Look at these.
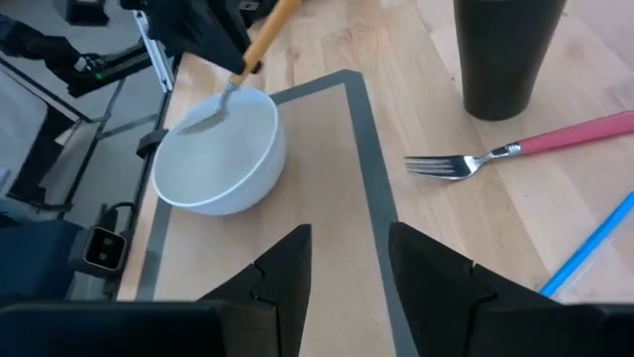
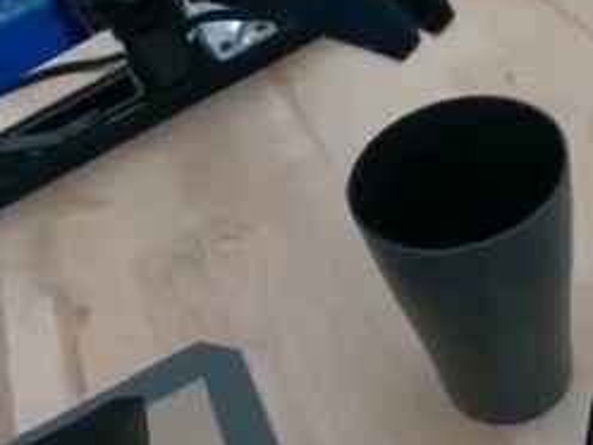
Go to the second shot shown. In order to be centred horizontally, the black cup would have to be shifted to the left.
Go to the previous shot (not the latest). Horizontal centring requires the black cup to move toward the left.
